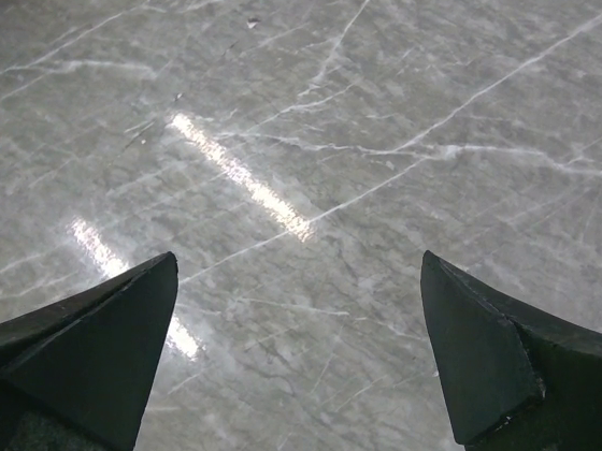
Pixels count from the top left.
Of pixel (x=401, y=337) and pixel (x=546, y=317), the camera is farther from pixel (x=401, y=337).
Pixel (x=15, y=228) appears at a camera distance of 39.3 cm.
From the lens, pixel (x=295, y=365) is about 34.2 cm away.
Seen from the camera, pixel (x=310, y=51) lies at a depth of 40.6 cm.
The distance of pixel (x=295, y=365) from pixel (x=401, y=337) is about 8.8 cm.
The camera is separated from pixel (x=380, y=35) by 40.3 cm.
